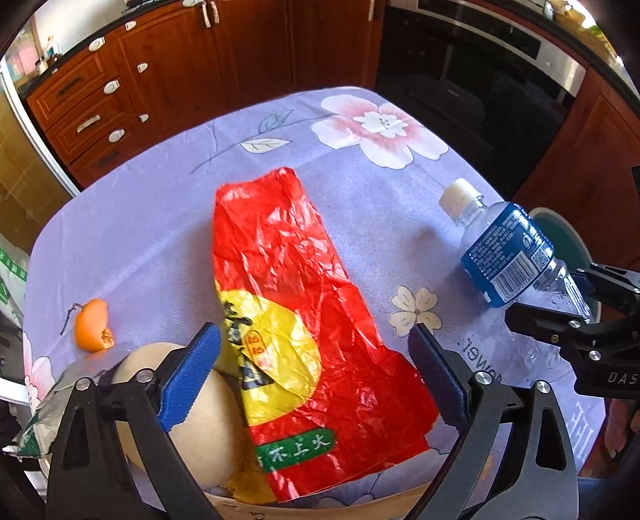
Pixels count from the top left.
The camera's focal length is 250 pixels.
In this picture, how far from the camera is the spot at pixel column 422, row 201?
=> About 19.3 centimeters.
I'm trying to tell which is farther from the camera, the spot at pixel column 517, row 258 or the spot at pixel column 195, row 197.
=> The spot at pixel column 195, row 197.
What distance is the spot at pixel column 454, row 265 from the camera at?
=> About 16.4 centimeters.
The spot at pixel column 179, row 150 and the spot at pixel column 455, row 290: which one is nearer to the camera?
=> The spot at pixel column 455, row 290.
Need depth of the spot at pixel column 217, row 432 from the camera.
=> About 9.5 centimeters.
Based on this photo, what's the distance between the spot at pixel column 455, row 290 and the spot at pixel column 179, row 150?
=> About 30.9 centimeters.
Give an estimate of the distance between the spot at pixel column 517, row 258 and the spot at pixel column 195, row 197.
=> About 25.0 centimeters.
